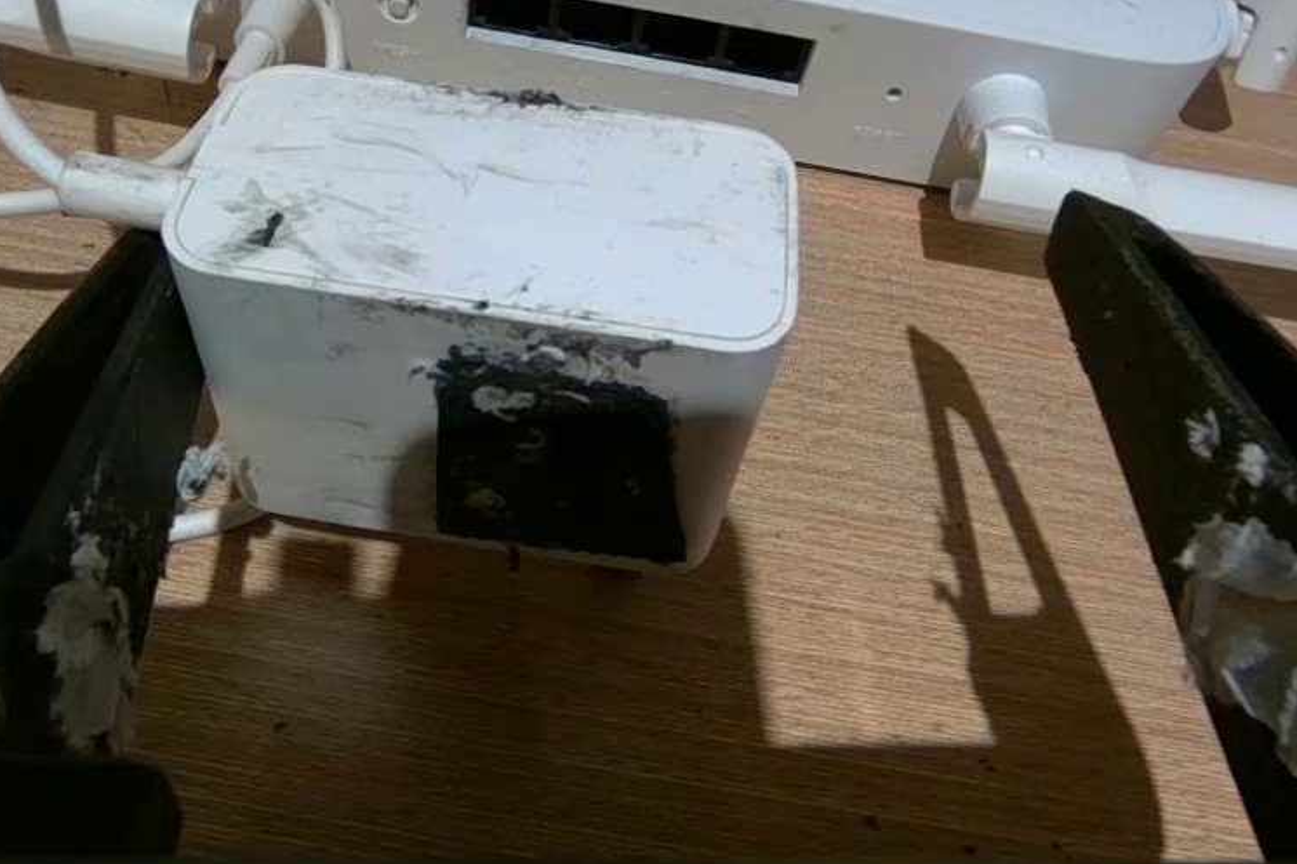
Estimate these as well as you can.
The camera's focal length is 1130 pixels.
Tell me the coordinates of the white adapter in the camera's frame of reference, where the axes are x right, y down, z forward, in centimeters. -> (-0.5, -0.1, 9.2)
